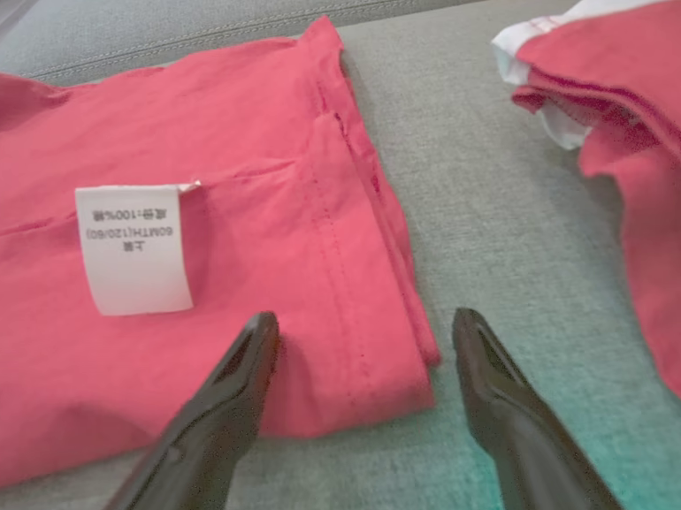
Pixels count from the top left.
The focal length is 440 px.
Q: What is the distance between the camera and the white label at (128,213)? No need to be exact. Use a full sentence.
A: The white label at (128,213) appears at a camera distance of 11 cm.
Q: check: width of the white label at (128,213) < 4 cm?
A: Yes
